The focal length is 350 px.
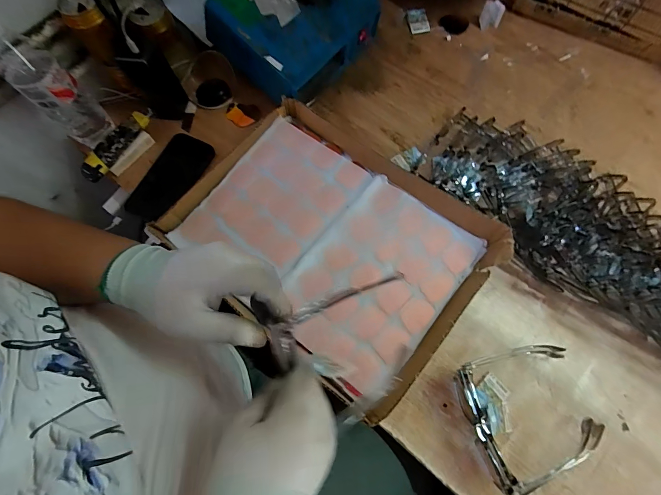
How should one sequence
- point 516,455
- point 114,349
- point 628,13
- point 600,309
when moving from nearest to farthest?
point 114,349 < point 516,455 < point 600,309 < point 628,13

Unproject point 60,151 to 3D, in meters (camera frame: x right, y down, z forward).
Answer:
(-0.519, -0.184, 0.669)

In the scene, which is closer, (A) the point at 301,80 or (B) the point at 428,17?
(A) the point at 301,80

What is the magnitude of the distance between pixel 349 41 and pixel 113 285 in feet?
1.79

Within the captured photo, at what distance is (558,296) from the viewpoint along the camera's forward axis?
49.9 centimetres

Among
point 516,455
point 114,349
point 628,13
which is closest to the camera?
point 114,349

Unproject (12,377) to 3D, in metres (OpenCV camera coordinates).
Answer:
(-0.217, 0.089, 0.237)

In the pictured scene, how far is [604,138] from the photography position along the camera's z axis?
0.58 m

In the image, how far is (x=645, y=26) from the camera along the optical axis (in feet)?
1.96

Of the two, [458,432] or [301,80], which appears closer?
[458,432]

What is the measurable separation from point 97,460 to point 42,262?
178 mm

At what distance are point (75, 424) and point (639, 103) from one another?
2.921ft

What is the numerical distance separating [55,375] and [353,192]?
42.8 centimetres

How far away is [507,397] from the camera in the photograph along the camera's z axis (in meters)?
0.45

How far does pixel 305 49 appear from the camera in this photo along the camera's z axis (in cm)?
53.5

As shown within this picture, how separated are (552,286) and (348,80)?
1.602ft

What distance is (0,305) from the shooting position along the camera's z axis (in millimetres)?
252

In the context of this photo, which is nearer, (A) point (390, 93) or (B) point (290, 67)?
(B) point (290, 67)

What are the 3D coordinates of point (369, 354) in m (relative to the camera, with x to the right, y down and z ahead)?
(0.051, 0.141, 0.453)

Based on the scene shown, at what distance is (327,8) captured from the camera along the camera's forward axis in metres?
0.57

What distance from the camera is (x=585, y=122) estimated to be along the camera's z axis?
601 mm

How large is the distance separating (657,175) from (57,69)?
3.034ft

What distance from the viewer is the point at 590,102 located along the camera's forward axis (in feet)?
2.01
